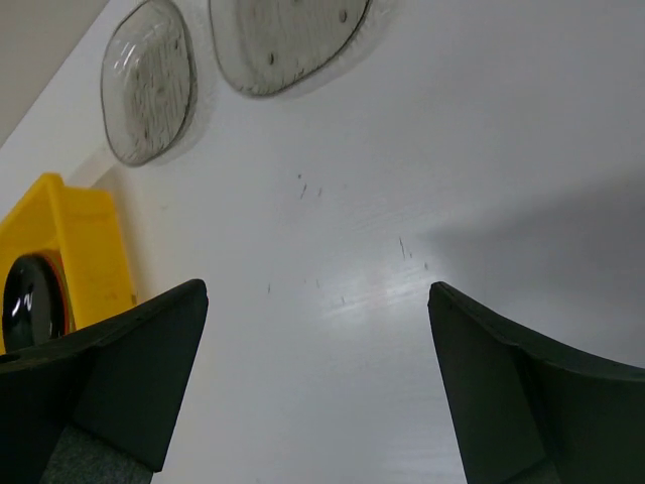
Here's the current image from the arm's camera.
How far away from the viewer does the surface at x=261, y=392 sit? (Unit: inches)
12.4 in
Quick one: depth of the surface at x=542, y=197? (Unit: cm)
20.1 cm
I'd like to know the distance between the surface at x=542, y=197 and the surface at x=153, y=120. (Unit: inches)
13.8 in
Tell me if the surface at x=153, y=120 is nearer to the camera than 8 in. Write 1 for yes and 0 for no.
0
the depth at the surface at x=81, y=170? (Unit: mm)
475 mm
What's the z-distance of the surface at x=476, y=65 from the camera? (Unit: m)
0.218 m
